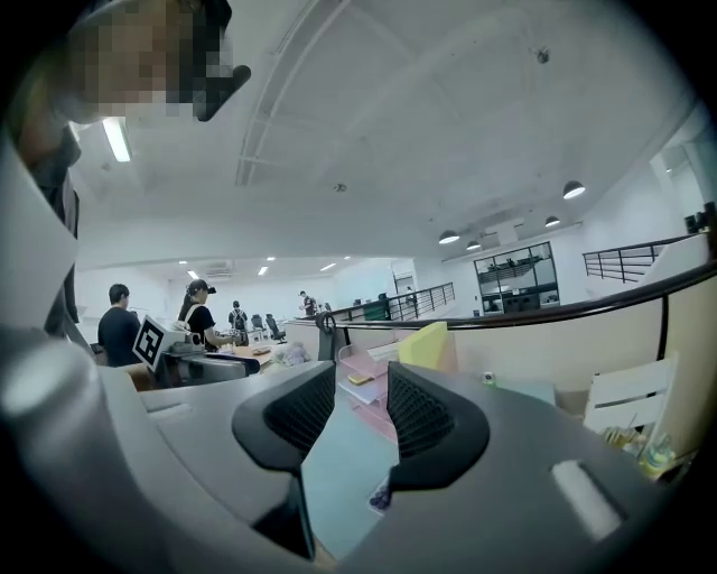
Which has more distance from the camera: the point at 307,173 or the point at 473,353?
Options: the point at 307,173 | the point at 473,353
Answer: the point at 307,173
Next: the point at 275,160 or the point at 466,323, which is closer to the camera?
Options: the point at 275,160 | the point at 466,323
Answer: the point at 466,323
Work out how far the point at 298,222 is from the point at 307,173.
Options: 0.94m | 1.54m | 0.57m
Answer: 0.94m
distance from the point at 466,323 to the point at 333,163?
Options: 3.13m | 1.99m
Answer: 3.13m
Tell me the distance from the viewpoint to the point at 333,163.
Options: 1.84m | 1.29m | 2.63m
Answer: 2.63m
